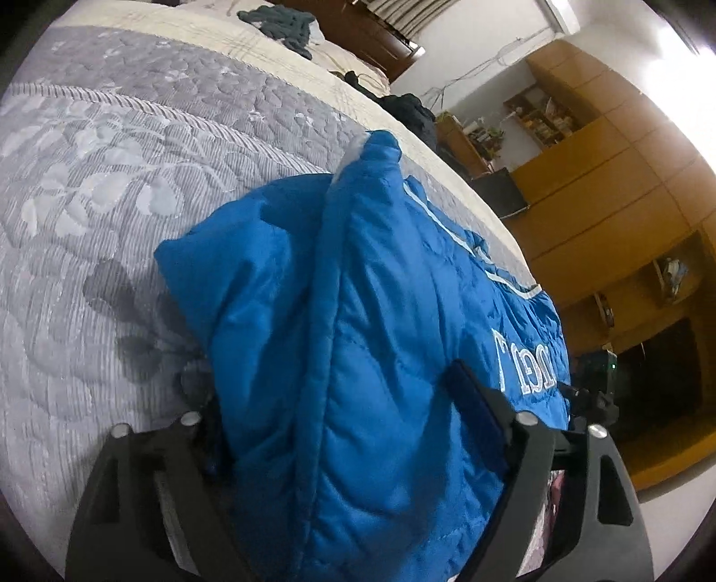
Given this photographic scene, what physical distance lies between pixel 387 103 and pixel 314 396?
0.812 metres

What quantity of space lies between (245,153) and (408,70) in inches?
112.19

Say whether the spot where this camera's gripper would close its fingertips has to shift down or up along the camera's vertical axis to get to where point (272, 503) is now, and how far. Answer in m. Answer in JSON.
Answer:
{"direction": "down", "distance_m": 0.026}

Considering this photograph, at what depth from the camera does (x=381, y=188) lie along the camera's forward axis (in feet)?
0.313

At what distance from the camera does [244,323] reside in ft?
0.242

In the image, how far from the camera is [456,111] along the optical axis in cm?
239.2

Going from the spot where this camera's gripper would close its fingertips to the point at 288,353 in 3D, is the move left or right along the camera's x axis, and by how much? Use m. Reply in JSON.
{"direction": "left", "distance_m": 0.021}

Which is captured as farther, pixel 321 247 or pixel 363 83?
pixel 363 83

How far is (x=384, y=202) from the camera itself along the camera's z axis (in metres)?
0.094

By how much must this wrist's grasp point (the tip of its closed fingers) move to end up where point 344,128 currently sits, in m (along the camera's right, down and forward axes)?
(-0.018, -0.214, 0.125)

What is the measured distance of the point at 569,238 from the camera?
1.452 metres

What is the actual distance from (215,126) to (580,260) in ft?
6.542

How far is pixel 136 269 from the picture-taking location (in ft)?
0.271

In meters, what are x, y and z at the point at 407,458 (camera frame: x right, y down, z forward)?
(0.015, 0.054, 0.078)

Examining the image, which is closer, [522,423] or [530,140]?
[522,423]

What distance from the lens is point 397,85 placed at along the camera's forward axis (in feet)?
6.954

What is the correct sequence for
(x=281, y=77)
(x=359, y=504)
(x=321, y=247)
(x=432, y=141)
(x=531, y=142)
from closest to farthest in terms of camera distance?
(x=359, y=504) → (x=321, y=247) → (x=281, y=77) → (x=432, y=141) → (x=531, y=142)

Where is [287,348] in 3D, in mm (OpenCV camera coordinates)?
(-21, 15, 76)

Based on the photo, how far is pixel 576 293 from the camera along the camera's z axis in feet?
4.559

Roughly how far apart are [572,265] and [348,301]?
6.441 feet

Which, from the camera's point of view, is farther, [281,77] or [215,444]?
[281,77]

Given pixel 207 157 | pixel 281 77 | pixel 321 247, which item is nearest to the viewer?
pixel 321 247

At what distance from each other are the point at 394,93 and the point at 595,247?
2283mm

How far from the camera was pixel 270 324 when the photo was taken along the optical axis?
0.077 meters

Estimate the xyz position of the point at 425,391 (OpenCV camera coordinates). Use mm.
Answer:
(23, 35, 92)

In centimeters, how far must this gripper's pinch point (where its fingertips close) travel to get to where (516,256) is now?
70.8

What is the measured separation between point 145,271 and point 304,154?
5.81 inches
